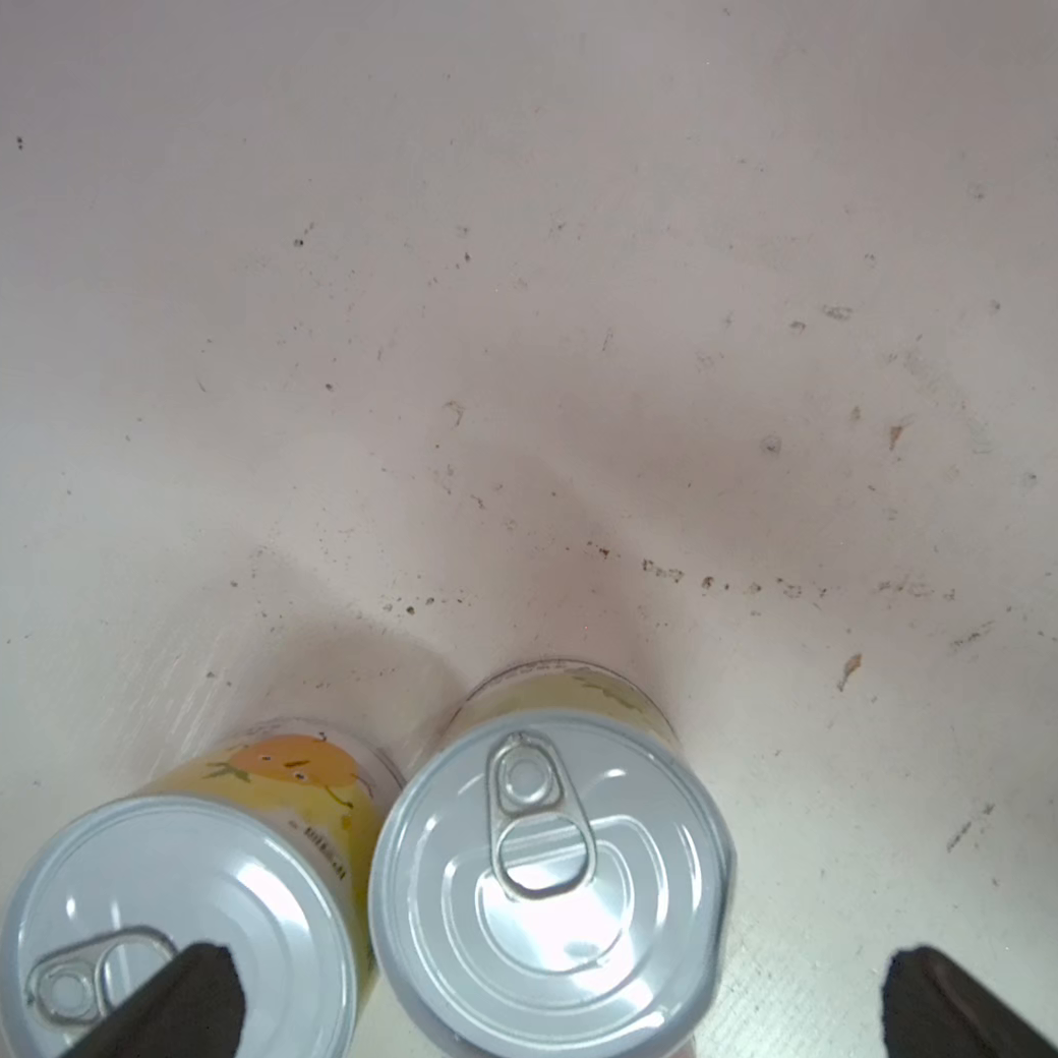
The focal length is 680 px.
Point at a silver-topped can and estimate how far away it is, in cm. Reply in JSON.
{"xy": [551, 862], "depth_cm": 13.8}
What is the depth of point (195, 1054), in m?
0.088
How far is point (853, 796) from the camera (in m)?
0.198
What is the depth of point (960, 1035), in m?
0.079
